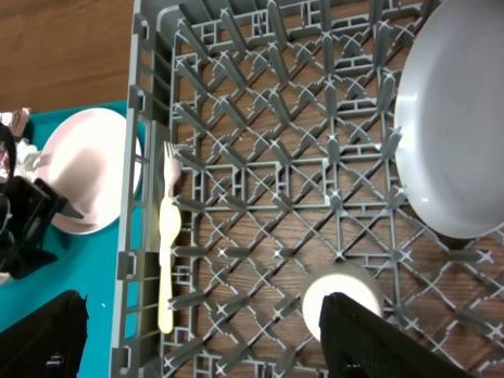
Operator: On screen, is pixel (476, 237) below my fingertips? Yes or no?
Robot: no
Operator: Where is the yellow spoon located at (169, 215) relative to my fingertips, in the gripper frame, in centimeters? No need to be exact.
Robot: left: 4, then down: 14, then forward: 28
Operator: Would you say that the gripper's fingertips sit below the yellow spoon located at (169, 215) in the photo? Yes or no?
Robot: yes
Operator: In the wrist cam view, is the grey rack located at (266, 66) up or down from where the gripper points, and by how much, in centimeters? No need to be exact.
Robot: up: 2
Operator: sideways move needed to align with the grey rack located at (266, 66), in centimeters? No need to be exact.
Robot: right: 8
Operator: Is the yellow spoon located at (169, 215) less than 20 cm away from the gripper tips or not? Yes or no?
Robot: no
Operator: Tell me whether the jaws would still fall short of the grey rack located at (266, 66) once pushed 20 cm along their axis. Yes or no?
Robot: yes
